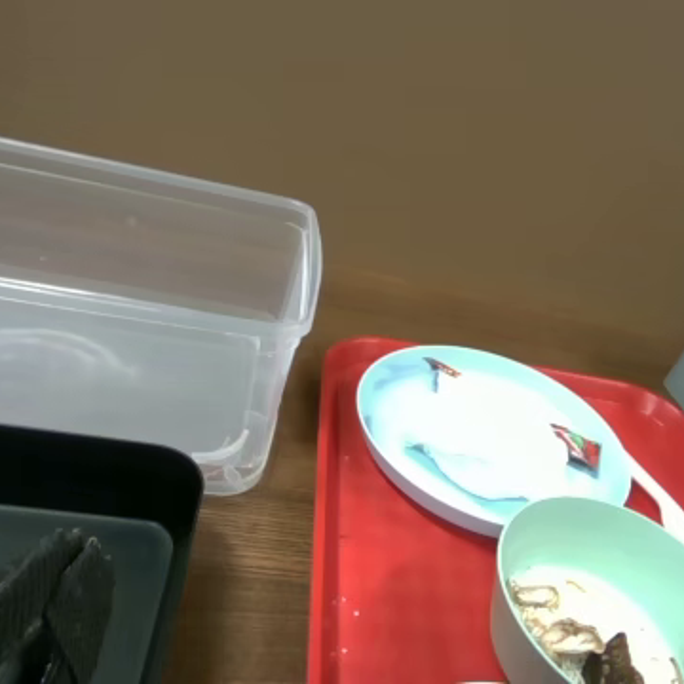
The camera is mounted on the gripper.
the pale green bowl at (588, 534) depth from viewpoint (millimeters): 324
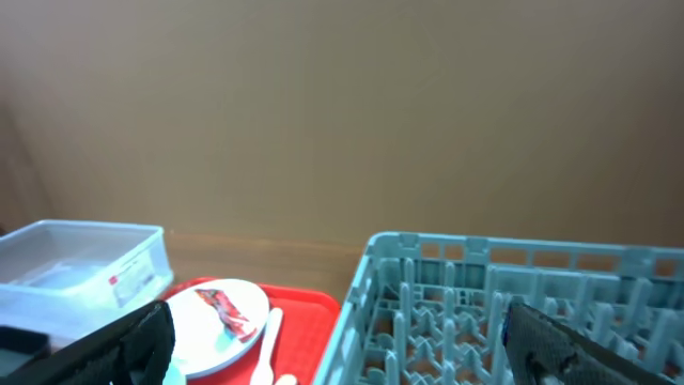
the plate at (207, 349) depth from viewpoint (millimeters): 452
